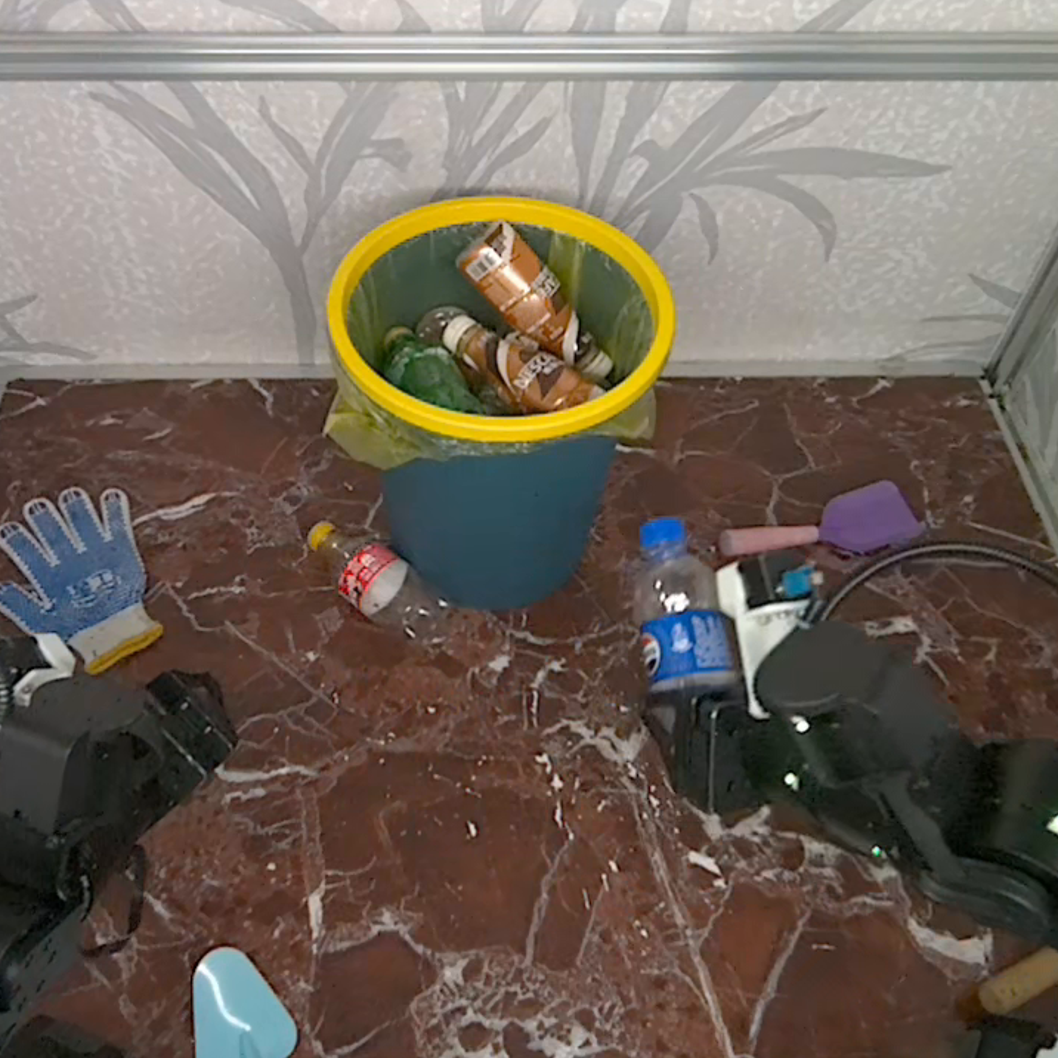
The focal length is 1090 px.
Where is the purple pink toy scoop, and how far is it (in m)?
(868, 517), 1.106 m
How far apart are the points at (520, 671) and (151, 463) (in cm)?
45.9
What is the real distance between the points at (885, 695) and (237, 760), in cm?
60.5
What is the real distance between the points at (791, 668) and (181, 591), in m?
0.67
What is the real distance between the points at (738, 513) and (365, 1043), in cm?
61.8
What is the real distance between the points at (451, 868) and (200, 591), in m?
0.36
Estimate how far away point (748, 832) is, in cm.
90.3
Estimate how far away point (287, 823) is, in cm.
90.5
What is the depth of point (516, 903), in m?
0.87
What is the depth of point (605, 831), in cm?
90.4
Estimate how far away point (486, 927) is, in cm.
85.2
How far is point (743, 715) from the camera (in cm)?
61.9
